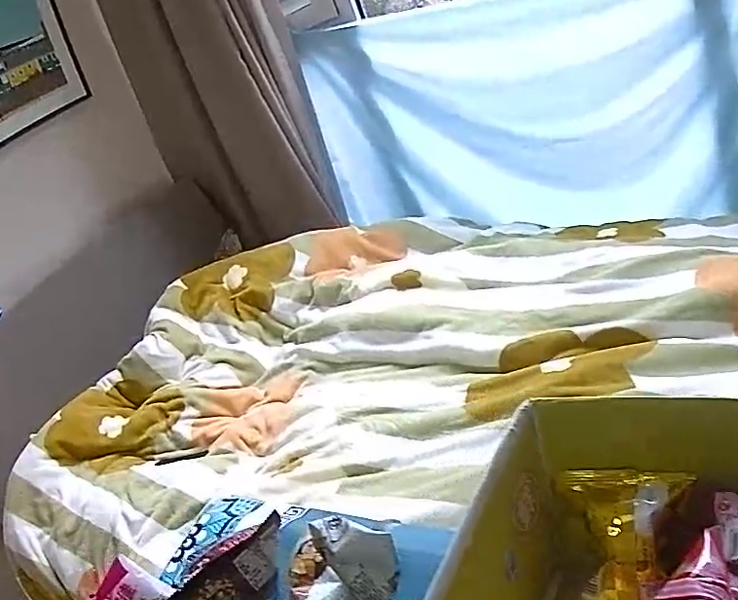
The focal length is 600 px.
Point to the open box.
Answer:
(465,578)

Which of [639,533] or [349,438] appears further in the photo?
[349,438]

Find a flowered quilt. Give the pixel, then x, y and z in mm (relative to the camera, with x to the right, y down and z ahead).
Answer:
[602,324], at (359, 30, 887)

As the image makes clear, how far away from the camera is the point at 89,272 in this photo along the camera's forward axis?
1482 millimetres

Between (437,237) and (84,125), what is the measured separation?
1.080m

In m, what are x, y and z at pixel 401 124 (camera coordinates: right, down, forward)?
(0.070, -0.492, 1.627)

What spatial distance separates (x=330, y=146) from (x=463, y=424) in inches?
45.23

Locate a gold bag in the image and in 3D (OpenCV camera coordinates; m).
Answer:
[616, 529], at (0.135, 0.124, 0.291)

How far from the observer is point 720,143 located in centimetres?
124.8

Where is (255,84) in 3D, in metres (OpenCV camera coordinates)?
(-0.319, -0.585, 1.522)

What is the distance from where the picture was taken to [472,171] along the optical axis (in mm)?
1598

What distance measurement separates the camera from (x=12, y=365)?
124.7cm

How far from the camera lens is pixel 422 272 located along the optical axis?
1242 mm

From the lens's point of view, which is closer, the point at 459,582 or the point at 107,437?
the point at 459,582

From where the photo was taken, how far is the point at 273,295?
1390 millimetres

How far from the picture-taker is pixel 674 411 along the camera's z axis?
1.014ft

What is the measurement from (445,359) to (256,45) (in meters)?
1.039

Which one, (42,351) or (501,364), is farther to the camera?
(42,351)

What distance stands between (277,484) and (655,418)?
2.351 feet

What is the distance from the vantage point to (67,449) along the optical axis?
1.104 metres
